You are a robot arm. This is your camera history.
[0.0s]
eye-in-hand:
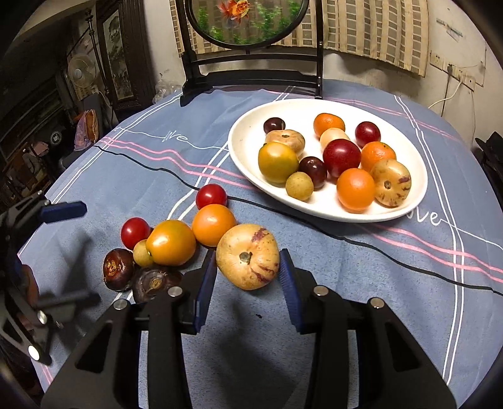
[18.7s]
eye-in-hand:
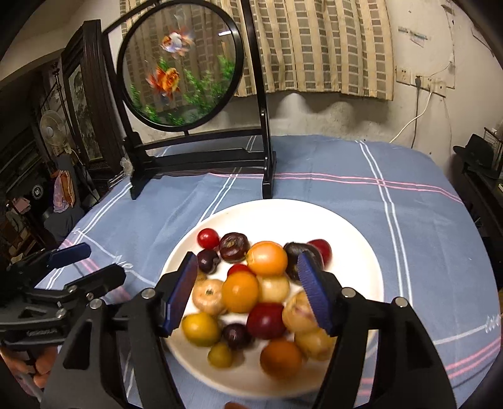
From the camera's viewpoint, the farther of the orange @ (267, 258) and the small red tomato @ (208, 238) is the small red tomato.
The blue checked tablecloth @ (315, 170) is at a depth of 373 millimeters.
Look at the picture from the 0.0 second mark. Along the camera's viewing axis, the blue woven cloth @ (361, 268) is 132 millimeters out.
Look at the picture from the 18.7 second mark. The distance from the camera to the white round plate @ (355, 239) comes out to 212 millimeters.
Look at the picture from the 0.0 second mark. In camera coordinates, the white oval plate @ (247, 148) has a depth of 234 millimeters.
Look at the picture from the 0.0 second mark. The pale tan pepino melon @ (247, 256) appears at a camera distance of 108 millimeters.
